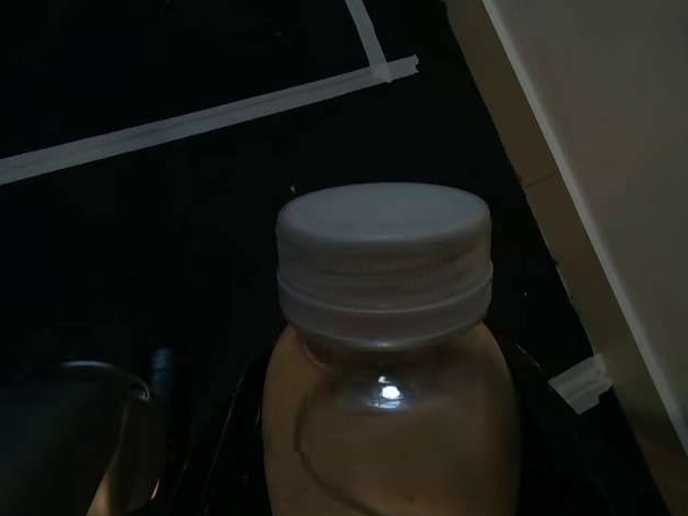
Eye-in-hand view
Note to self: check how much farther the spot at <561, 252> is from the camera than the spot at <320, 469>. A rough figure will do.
676 mm
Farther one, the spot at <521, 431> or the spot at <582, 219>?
The spot at <582, 219>
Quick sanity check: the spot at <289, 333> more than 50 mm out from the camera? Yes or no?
Yes
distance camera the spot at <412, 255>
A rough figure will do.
60 mm
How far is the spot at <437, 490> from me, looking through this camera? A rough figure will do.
62 mm
